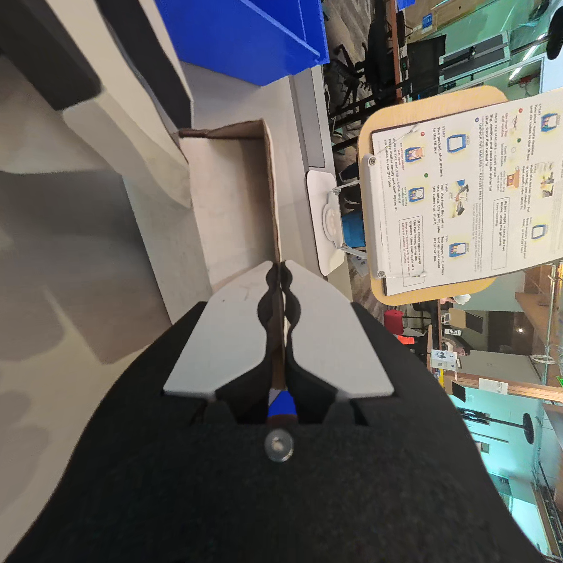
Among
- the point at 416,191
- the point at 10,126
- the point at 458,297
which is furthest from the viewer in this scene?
the point at 458,297

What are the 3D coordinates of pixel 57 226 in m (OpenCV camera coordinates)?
(-0.156, -0.038, 0.164)

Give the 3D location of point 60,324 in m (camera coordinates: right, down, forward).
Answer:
(-0.153, 0.030, 0.164)

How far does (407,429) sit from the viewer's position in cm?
5.6

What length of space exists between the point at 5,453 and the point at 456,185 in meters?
0.592

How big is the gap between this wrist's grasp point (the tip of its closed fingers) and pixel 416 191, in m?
0.377

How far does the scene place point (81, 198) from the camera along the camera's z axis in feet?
0.575

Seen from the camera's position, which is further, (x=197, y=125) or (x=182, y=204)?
(x=197, y=125)

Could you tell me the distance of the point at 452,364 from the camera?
2524 millimetres

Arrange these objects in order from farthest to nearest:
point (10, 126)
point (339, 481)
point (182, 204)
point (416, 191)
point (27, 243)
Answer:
point (416, 191)
point (27, 243)
point (182, 204)
point (10, 126)
point (339, 481)

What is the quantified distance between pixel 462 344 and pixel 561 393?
1480 millimetres

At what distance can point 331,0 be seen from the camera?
7.968 ft

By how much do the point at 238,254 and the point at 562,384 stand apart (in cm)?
704.5

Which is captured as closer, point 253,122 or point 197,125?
point 253,122

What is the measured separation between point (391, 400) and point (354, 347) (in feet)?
0.060

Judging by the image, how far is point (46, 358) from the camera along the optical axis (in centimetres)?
15.8

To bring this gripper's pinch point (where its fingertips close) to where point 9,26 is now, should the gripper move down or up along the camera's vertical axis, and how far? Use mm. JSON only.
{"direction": "up", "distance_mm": 42}

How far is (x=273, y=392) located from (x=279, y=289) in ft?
0.945

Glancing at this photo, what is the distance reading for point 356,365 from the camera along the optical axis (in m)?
0.070

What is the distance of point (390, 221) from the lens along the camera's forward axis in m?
0.417

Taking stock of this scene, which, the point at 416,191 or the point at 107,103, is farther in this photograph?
the point at 416,191

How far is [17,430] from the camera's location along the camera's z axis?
14.6cm

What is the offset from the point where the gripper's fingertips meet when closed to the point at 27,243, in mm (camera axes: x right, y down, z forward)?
(-163, -14, 8)

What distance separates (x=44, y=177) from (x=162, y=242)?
91 millimetres

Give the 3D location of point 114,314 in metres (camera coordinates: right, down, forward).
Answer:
(-0.136, 0.027, 0.191)

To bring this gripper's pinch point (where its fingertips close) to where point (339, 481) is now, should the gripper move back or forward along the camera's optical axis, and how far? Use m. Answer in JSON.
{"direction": "back", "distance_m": 0.099}

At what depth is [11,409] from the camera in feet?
0.474
